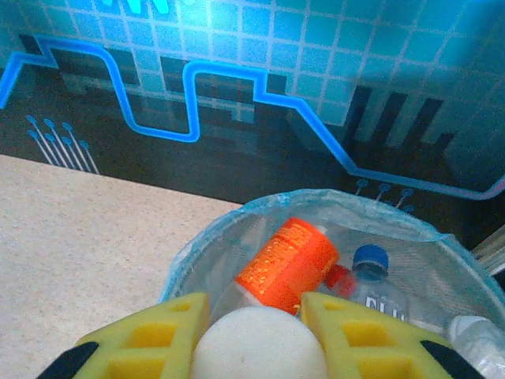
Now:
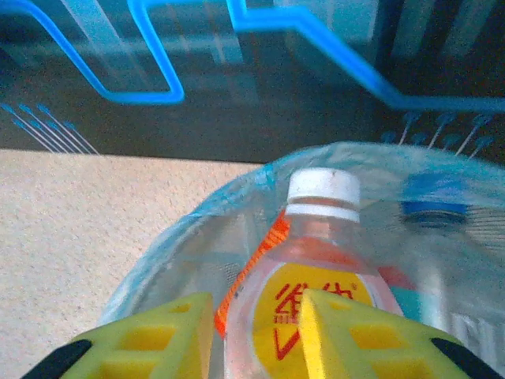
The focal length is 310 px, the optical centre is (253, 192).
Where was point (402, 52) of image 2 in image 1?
[360, 138]
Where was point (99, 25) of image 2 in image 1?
[153, 77]
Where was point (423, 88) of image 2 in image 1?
[371, 164]
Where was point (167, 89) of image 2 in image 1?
[187, 132]
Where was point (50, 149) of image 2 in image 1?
[51, 162]
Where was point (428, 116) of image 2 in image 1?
[373, 184]
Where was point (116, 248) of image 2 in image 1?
[104, 257]
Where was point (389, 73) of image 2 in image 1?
[351, 150]
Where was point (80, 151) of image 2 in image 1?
[80, 169]
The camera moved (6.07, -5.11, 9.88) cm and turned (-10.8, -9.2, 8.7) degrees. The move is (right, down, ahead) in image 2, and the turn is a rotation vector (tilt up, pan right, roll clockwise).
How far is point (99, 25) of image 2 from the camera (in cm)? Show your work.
Same point in image 1: (153, 77)
Lens distortion: small
Without the rotation = (153, 77) rotated by (10.8, 9.2, -8.7) degrees = (178, 26)
Parallax in x = 178 - 99 = 79 px
Pixels from centre = 178 - 253 = -75 px
Depth = (focal length * move right - pixels from centre * move ahead) / parallax = (310 * 6.07 - (-75) * 9.88) / 79 = (1881.7 - (-741)) / 79 = 2622.7 / 79 = 33.2 cm
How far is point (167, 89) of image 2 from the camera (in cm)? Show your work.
Same point in image 1: (187, 132)
Lens distortion: small
Without the rotation = (187, 132) rotated by (10.8, 9.2, -8.7) degrees = (223, 78)
Parallax in x = 223 - 167 = 56 px
Pixels from centre = 223 - 253 = -30 px
Depth = (focal length * move right - pixels from centre * move ahead) / parallax = (310 * 6.07 - (-30) * 9.88) / 56 = (1881.7 - (-296.4)) / 56 = 2178.1 / 56 = 38.9 cm
